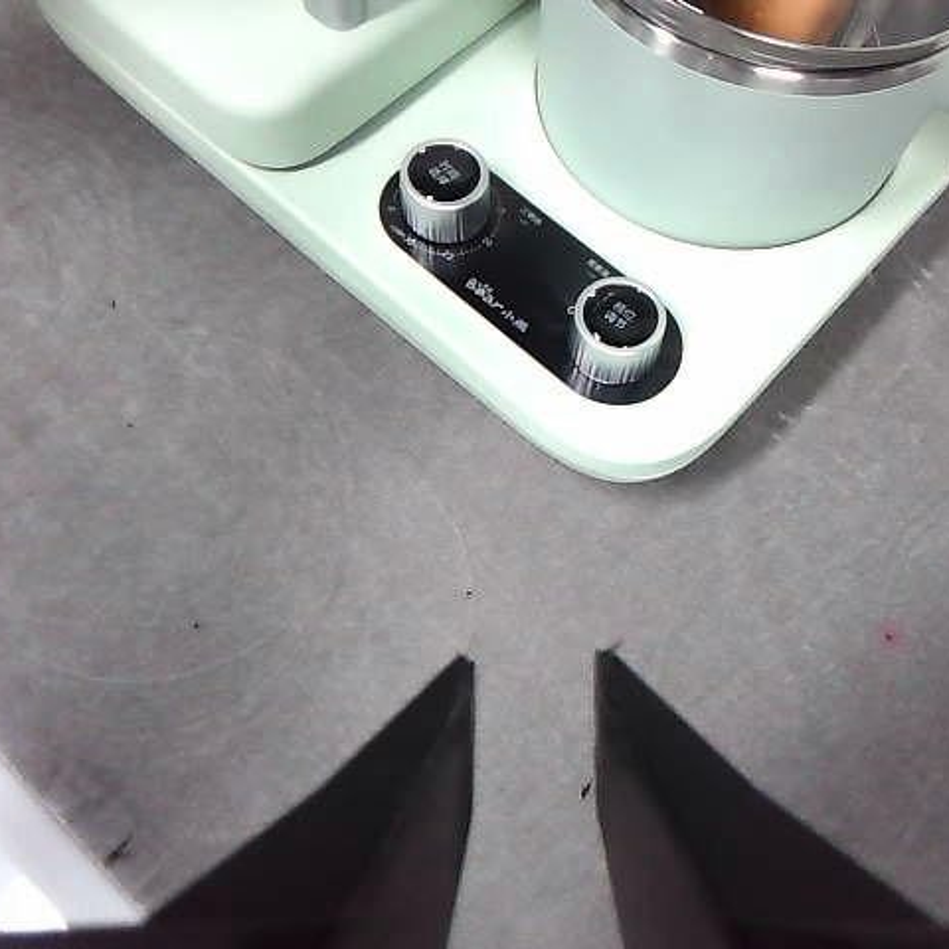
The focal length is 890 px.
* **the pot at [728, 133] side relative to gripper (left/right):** Right
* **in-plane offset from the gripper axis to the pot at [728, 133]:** Right: 64 mm; up: 69 mm
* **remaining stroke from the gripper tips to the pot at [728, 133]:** 209 mm
